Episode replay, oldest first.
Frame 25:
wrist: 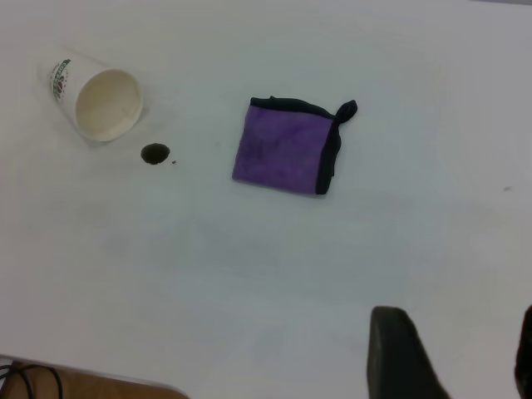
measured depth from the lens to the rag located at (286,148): 58.3 cm
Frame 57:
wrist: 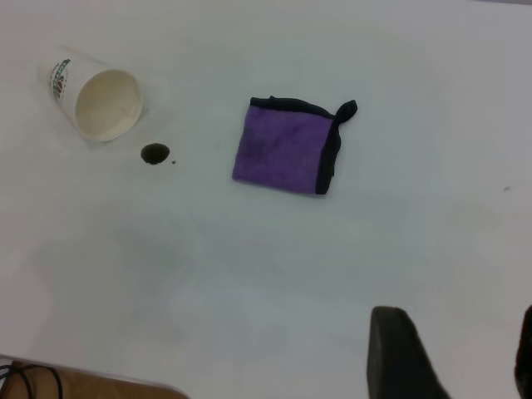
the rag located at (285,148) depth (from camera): 58.2 cm
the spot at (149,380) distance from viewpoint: 46.1 cm
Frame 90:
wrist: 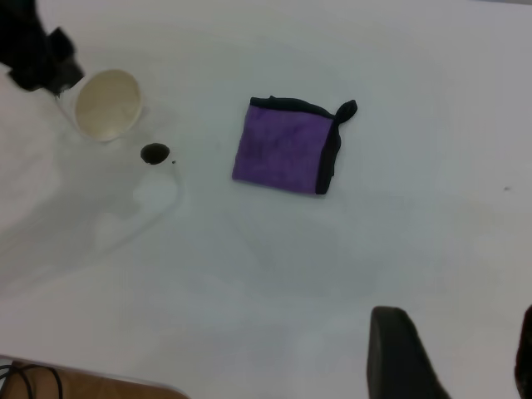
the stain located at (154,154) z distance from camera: 59.8 cm
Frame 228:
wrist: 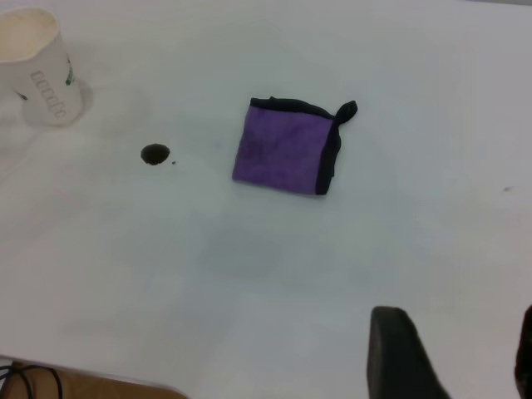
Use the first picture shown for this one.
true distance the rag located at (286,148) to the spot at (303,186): 5.5 cm
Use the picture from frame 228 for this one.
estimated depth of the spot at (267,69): 66.4 cm
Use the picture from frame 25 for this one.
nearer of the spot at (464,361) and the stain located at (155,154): the spot at (464,361)
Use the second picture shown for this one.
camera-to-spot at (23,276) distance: 52.2 cm
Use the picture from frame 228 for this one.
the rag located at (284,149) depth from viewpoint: 58.2 cm
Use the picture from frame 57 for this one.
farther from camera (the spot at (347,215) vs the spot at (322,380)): the spot at (347,215)
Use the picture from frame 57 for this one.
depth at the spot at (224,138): 60.5 cm
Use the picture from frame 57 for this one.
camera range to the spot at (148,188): 57.3 cm
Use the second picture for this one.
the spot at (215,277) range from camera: 51.0 cm
